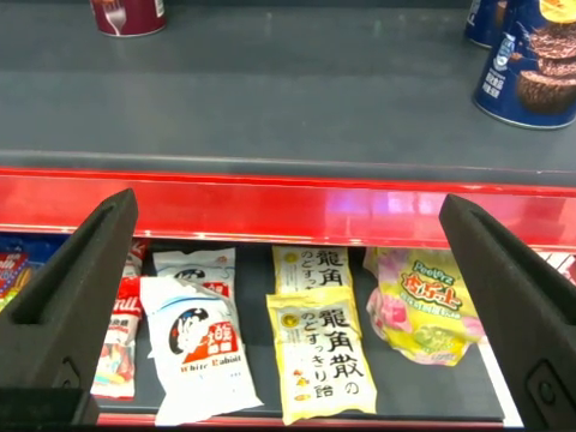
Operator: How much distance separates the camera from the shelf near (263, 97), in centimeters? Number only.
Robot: 24.4
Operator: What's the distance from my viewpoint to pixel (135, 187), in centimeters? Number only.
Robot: 19.0
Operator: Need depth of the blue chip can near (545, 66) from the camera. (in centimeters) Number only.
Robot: 21.3
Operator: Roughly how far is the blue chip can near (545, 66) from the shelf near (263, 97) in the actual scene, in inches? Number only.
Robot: 6.0
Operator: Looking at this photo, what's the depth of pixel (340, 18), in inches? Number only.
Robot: 13.7
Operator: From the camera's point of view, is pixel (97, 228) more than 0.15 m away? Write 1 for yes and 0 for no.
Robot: 0
